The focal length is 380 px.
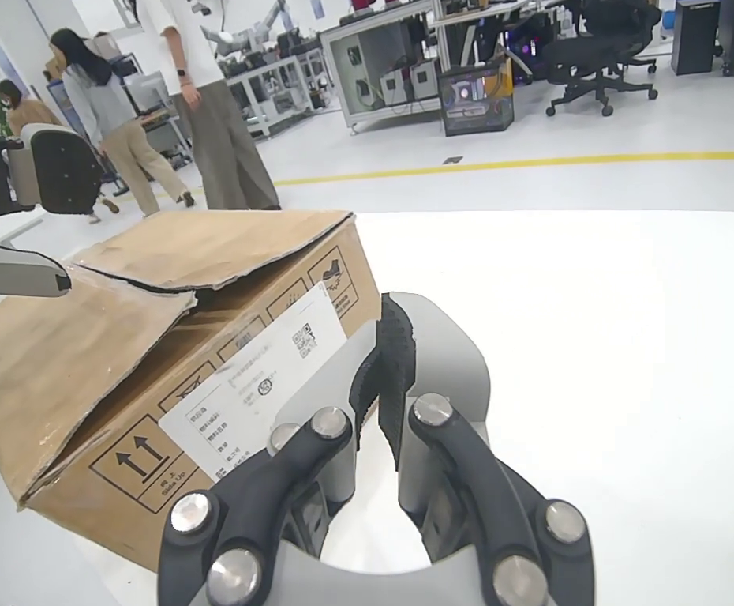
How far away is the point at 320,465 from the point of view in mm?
80

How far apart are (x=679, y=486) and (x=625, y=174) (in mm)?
1964

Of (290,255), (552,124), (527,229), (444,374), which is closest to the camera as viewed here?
(444,374)

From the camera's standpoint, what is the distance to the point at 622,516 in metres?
0.210

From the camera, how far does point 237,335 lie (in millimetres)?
221

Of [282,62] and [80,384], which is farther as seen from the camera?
[282,62]

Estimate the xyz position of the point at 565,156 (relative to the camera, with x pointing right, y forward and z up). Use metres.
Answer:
(1.092, 2.050, 0.810)

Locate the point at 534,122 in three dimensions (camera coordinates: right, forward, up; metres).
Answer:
(1.157, 2.597, 1.251)

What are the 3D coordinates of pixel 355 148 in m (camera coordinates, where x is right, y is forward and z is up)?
(-0.105, 3.267, 1.281)

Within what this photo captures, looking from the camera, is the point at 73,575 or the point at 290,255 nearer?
the point at 290,255

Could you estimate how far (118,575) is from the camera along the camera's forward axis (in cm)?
28.9

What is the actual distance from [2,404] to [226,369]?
0.409 ft

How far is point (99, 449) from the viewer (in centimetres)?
17.4

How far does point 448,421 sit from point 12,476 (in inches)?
7.74

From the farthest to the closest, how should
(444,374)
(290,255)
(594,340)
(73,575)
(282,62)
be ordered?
(282,62)
(73,575)
(594,340)
(290,255)
(444,374)

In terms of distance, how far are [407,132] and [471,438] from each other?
11.418ft

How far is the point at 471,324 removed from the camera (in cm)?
38.6

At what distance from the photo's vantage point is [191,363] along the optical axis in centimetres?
20.3

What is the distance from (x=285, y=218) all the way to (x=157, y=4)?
221.4 cm

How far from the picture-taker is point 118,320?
23.3 centimetres

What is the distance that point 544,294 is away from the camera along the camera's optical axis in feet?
1.268

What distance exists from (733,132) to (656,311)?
2.329 meters

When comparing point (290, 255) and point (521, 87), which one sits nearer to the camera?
point (290, 255)
